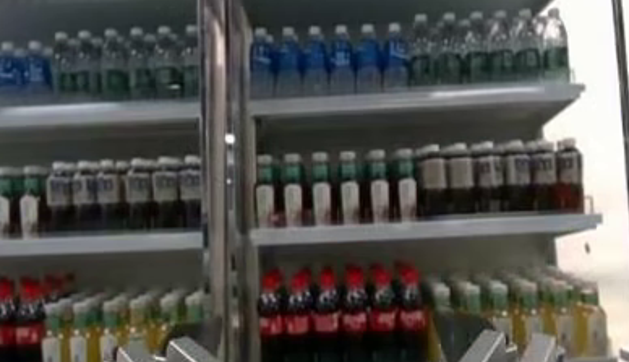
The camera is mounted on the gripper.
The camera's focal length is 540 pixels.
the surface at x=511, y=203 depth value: 1.37 m
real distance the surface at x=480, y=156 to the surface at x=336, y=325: 0.56 m
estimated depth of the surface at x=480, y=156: 1.38 m
